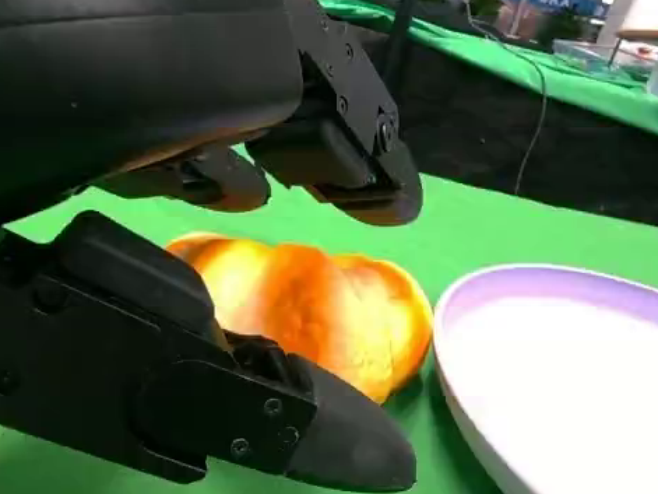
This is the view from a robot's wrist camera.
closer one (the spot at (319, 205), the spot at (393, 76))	spot at (319, 205)
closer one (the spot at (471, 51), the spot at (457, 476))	spot at (457, 476)
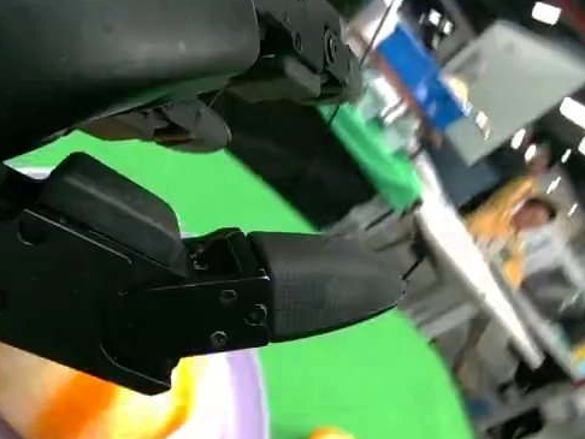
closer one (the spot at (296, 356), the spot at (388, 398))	spot at (296, 356)
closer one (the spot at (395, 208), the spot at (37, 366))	spot at (37, 366)
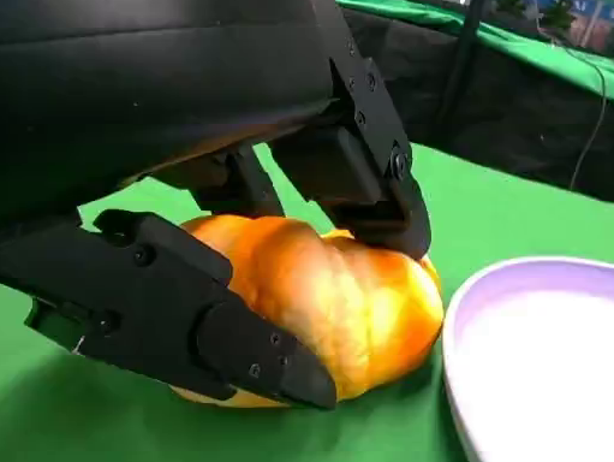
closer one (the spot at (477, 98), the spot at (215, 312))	spot at (215, 312)
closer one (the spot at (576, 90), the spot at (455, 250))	spot at (455, 250)
